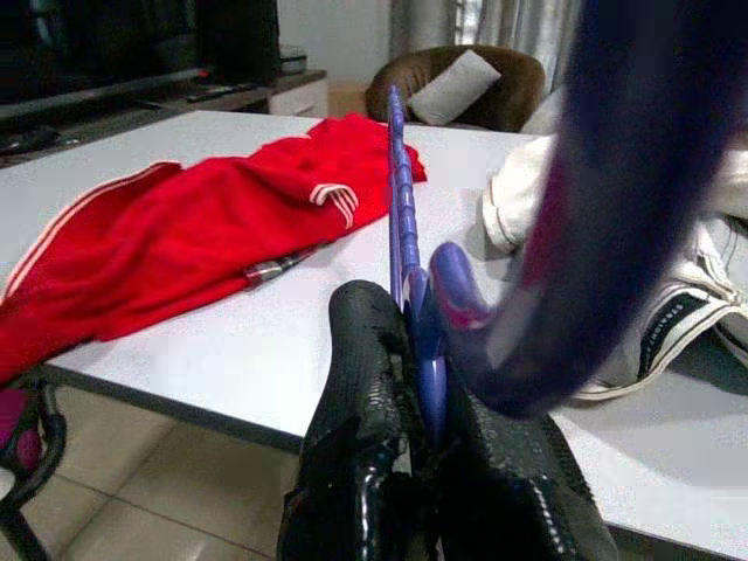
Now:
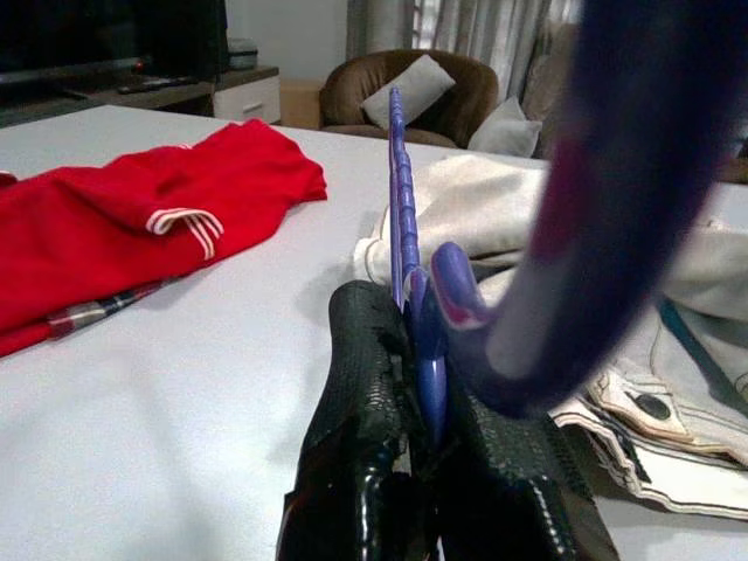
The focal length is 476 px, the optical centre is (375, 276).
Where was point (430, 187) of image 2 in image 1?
[527, 164]
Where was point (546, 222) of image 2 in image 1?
on the gripper
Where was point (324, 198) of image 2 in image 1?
[424, 179]
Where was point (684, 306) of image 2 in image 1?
out of view
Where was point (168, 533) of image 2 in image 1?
hidden
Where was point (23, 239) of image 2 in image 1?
[216, 210]
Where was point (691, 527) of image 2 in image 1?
out of view
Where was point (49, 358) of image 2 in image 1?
[253, 301]
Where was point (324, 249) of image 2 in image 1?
[439, 220]
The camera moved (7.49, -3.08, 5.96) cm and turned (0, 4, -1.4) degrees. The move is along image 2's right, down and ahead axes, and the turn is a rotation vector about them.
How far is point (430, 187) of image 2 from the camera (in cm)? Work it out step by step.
Same point in image 1: (527, 164)
Lens distortion: small
Corrected for the turn = (527, 164) rotated by (0, -4, 1.4) degrees = (494, 169)
Parallax in x = 494 - 430 = 64 px
Pixels from centre = 494 - 375 = 119 px
Depth = (focal length * move right - pixels from centre * move ahead) / parallax = (476 * 7.49 - 119 * 5.96) / 64 = (3565.24 - 709.24) / 64 = 2856 / 64 = 44.6 cm
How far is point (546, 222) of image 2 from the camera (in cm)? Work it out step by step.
Same point in image 1: it moves with the camera, so can't triangulate
Depth ~ 6.7 cm
